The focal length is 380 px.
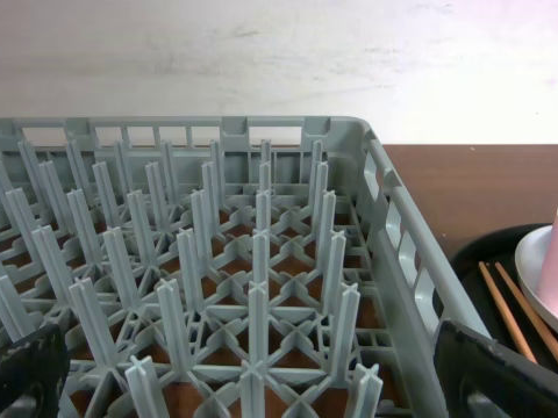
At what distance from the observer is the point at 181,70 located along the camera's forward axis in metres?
0.563

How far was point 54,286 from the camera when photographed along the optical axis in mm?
289

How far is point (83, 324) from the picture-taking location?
9.04 inches

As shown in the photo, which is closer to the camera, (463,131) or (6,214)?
(6,214)

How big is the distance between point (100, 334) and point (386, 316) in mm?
209

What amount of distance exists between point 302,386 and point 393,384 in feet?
0.199

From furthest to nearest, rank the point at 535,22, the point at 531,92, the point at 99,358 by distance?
the point at 531,92 → the point at 535,22 → the point at 99,358

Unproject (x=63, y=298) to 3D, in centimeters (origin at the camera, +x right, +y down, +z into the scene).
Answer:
(-17.6, 7.4, 29.5)

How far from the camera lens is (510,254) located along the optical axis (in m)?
0.386

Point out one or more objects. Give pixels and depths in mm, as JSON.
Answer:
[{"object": "white wall", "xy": [231, 58], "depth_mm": 555}]

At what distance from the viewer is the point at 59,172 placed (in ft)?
1.482

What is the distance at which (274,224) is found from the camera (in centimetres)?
40.1

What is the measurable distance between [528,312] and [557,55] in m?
0.438

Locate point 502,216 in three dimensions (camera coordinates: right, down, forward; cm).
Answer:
(25.9, 0.9, 45.4)

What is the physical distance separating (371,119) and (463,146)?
15.6cm

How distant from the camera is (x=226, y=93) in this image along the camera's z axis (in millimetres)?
581

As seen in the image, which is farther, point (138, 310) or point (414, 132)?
point (414, 132)

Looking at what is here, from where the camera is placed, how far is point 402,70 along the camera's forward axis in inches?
22.45
